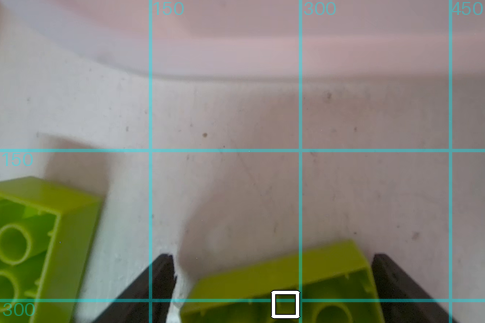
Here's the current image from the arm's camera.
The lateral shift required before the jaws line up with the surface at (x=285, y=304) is 0.6 centimeters to the right.
